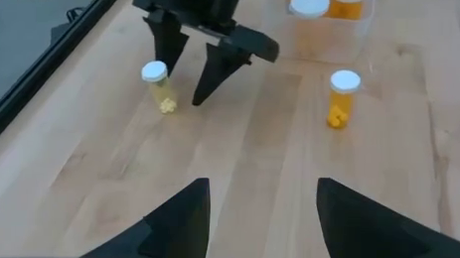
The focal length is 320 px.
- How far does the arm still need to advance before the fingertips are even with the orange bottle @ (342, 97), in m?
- 0.204 m
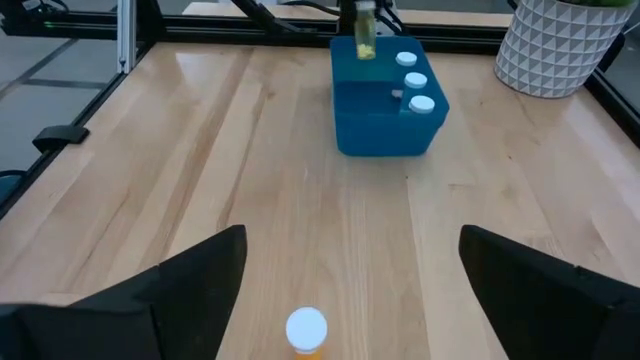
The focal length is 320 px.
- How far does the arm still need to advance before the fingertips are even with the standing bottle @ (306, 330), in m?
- 0.060 m
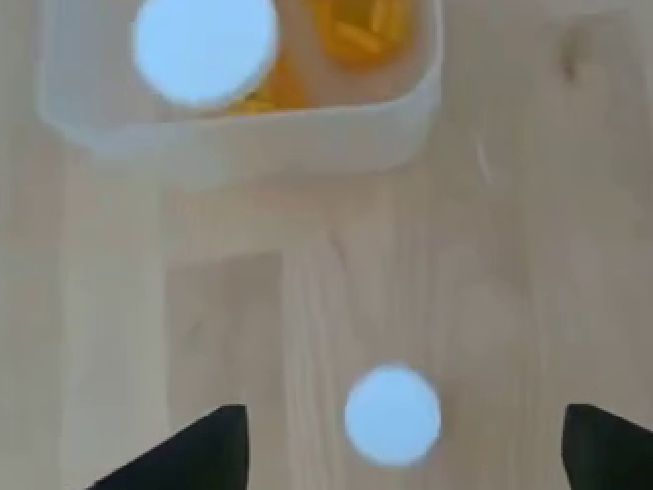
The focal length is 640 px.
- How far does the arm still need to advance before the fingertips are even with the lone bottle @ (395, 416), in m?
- 0.049 m
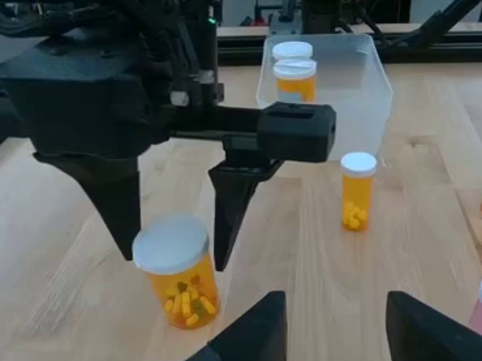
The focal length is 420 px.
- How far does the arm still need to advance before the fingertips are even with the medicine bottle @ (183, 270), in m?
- 0.124 m
